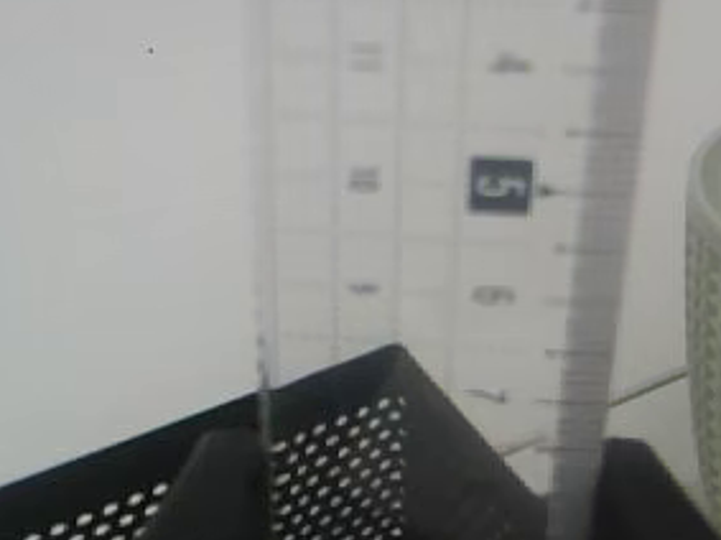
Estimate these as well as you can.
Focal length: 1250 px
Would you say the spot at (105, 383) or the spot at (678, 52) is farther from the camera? The spot at (678, 52)
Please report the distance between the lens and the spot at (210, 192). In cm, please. 39.7 cm
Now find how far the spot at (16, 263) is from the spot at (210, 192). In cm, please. 6.3 cm
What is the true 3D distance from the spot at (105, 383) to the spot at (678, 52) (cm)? 25.7 cm
